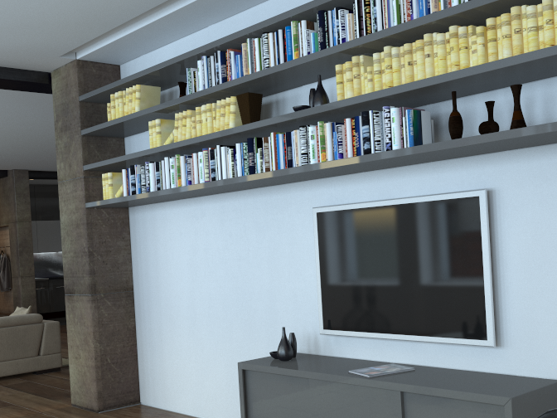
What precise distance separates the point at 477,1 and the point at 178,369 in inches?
154

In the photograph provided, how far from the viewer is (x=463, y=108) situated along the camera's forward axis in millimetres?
3866

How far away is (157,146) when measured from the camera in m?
5.56

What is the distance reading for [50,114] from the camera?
8.75 m

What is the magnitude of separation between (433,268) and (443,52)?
3.75ft

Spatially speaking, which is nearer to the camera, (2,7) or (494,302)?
(494,302)

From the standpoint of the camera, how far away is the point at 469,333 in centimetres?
377

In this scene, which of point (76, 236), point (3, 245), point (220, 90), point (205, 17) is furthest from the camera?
point (3, 245)

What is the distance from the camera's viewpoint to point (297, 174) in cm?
435

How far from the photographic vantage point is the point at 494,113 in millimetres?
3720

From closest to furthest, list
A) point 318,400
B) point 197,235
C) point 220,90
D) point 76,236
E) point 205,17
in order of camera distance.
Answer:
point 318,400 → point 220,90 → point 205,17 → point 197,235 → point 76,236

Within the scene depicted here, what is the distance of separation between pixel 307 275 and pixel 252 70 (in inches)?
53.5

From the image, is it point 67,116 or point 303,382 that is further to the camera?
point 67,116

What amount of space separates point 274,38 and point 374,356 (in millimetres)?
2012

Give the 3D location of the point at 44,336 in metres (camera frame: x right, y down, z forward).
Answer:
(-2.71, 1.48, 8.65)

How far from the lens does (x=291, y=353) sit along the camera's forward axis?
457 centimetres

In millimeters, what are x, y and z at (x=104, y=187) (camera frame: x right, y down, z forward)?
(-1427, -170, 6183)

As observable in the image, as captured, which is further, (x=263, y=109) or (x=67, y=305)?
(x=67, y=305)

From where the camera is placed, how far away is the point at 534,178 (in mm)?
3548

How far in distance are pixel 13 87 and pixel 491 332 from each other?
5.03 m

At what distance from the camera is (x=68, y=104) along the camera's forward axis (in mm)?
6532

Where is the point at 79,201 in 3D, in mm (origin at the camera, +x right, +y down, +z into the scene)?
(-1689, -63, 6406)

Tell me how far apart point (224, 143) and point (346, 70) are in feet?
4.48
